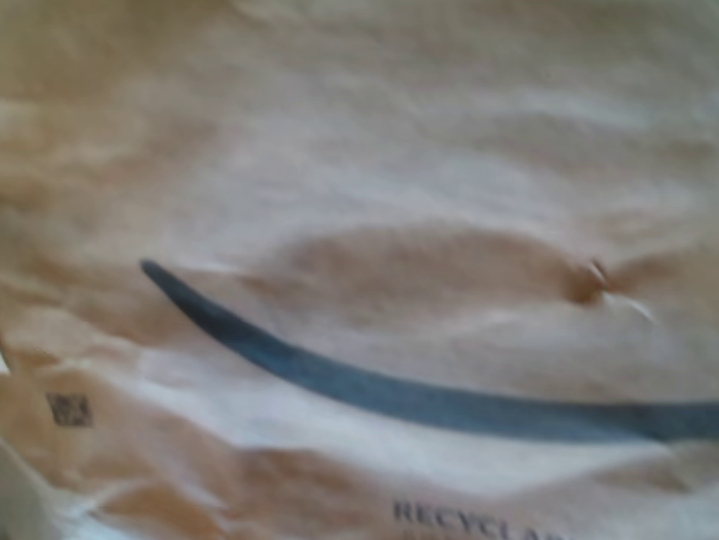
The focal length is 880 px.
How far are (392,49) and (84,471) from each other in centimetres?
26.6

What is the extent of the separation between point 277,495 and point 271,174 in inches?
6.81

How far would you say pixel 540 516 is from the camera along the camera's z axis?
1.142 feet

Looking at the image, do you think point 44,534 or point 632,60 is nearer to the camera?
point 632,60

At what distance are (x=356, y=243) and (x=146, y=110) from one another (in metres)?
0.08

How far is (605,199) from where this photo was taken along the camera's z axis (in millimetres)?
250

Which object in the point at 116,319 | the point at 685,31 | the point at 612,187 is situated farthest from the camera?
the point at 116,319

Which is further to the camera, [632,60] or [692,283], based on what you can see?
[692,283]

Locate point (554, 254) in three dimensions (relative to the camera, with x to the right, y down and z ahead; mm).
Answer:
(59, -5, 266)

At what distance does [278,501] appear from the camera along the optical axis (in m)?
0.39

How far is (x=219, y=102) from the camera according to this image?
0.851 ft

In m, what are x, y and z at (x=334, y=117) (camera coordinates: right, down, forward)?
(-0.007, -0.043, 0.253)

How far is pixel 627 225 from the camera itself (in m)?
0.25

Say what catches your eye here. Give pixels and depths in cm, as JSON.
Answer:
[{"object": "black curved logo", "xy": [463, 407], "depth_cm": 32.0}]

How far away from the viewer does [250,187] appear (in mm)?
279

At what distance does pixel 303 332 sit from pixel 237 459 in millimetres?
91

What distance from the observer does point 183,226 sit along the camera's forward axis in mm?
299

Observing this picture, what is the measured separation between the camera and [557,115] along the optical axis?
0.24m
